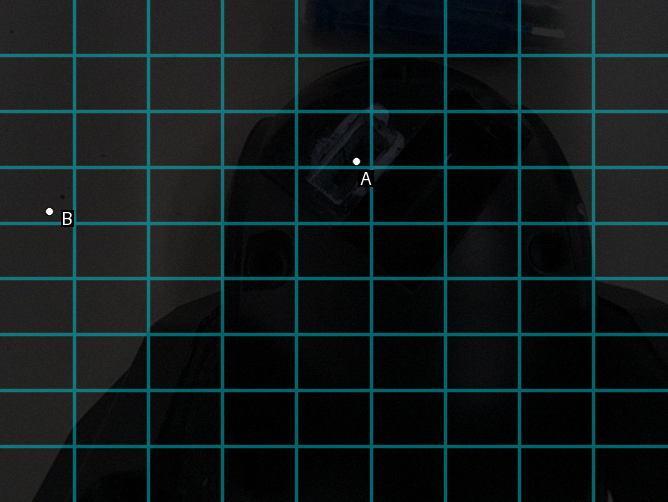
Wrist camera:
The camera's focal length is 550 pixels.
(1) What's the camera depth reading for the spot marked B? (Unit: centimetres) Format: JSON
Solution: {"value_cm": 11}
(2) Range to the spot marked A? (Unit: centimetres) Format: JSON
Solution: {"value_cm": 8}
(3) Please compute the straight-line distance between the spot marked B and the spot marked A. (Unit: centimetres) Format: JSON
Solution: {"value_cm": 6}
